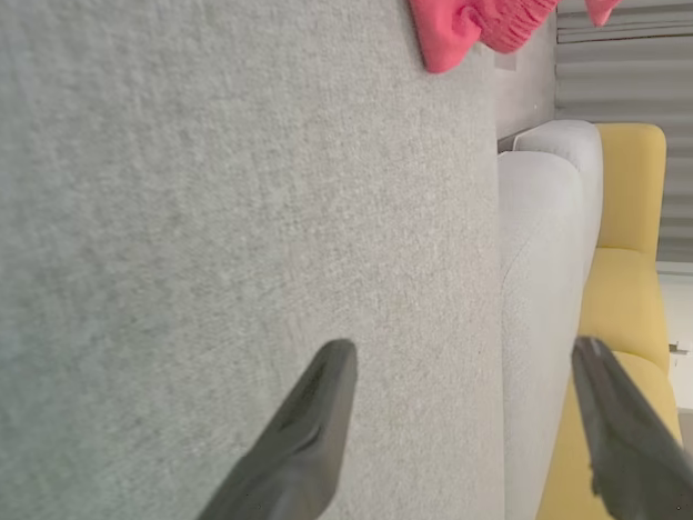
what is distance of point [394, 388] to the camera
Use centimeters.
20.2 cm.

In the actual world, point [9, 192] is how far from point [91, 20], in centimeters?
3.2 cm.

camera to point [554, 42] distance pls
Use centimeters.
325.4 cm.

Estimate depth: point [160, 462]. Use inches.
4.6 in.

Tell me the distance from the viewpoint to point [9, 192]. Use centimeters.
9.4 cm.

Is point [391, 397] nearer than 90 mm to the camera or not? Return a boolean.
False

